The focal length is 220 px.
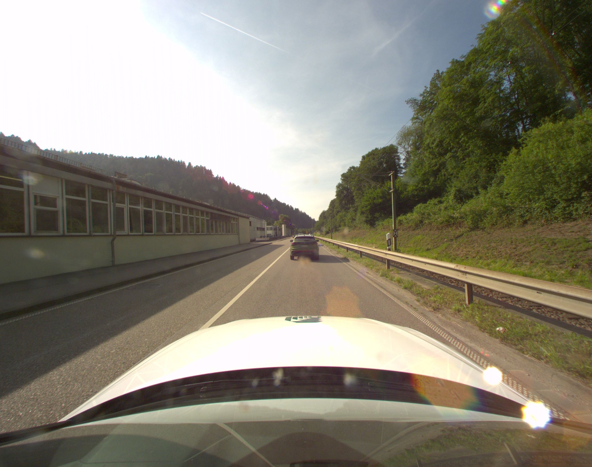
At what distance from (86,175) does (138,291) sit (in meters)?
6.95

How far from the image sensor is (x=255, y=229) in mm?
72125

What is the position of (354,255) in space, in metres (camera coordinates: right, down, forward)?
(3.24, 1.37, 13.20)

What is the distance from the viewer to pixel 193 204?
59.4 ft

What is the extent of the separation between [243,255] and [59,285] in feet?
32.6

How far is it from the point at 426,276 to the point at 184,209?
17.9 metres

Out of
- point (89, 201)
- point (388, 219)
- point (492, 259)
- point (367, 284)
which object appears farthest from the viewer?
point (388, 219)

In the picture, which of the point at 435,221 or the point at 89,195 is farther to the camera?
the point at 435,221

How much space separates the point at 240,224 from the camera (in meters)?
31.7

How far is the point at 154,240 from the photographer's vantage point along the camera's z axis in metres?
13.5

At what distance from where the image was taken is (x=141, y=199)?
12.3 meters

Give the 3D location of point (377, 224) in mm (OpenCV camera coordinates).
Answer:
(14980, -1436, 43104)

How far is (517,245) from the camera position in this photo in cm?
1235

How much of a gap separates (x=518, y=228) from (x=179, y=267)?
2023cm

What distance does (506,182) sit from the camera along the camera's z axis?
54.6ft

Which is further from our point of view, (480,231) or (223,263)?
(480,231)

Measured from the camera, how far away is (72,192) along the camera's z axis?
903 centimetres

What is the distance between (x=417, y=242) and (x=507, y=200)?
8.51 metres

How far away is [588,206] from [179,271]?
19.9 m

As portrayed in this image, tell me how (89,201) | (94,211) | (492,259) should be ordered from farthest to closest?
(492,259) → (94,211) → (89,201)

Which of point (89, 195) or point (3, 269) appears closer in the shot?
point (3, 269)

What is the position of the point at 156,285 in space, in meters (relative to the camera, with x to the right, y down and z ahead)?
(-4.39, 1.61, 6.75)

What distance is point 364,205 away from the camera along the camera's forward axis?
46.1 metres
